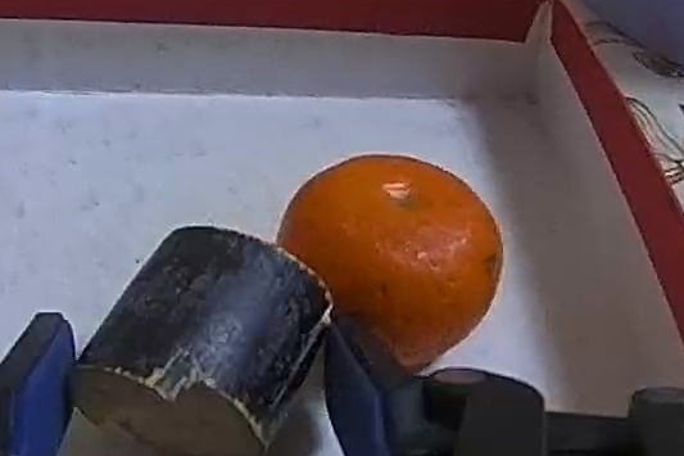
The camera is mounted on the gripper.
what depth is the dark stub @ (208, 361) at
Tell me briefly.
The camera is separated from the dark stub @ (208, 361) by 129 millimeters.
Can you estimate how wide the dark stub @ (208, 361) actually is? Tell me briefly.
Side to side, the width of the dark stub @ (208, 361) is about 30 millimeters.
